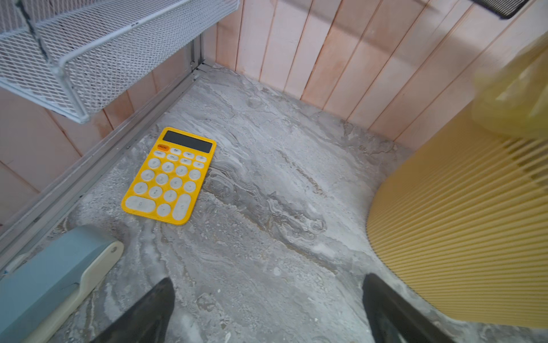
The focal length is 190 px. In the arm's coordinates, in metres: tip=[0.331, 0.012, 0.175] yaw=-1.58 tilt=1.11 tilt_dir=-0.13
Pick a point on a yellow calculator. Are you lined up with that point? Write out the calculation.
Yellow calculator: pixel (160, 197)
Where the gripper would land if it went straight down: (232, 311)
Gap right in the image ≈ -0.111 m
Gap up in the image ≈ 0.119 m
Image right, in the arm's axes = (cos(yaw), sin(yaw)) = (cos(-1.58), sin(-1.58)) = (-0.009, -1.000)
Image up, in the arm's axes = (-sin(yaw), cos(yaw)) = (1.000, -0.009)
Move = gap right × image right + gap up × image up = -0.111 × (-0.009, -1.000) + 0.119 × (1.000, -0.009) = (0.120, 0.110) m
New position = tip + move = (0.331, 0.012) + (0.120, 0.110) = (0.451, 0.122) m
Distance to move = √(0.120² + 0.110²) = 0.163 m
Lined up (within 0.02 m)? 0.163 ≥ 0.02, so no
